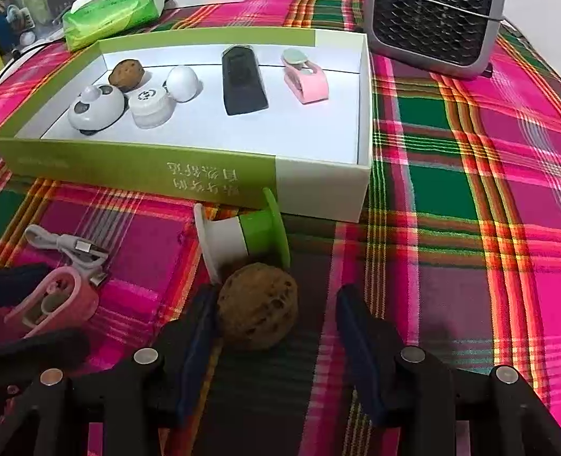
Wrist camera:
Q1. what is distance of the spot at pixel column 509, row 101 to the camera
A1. About 8.6 inches

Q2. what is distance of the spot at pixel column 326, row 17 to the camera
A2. About 12.8 inches

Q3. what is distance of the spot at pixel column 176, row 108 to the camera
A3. About 8.3 inches

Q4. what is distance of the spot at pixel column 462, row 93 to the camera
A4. About 8.7 inches

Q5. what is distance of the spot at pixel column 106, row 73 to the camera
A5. About 10.2 inches

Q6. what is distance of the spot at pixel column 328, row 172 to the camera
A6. About 4.9 inches

